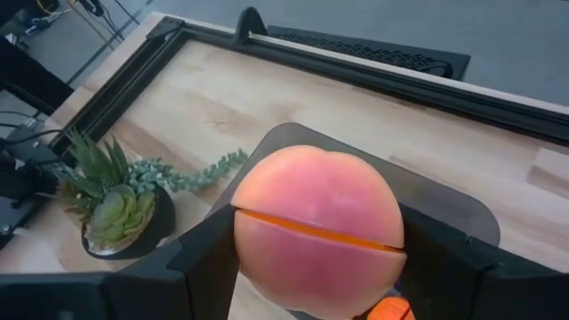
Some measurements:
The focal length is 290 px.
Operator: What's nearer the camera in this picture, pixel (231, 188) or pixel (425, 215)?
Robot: Pixel (425, 215)
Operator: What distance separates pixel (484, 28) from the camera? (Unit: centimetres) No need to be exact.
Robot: 138 centimetres
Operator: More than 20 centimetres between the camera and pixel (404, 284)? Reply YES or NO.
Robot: NO
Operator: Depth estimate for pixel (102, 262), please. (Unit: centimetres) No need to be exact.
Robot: 37 centimetres
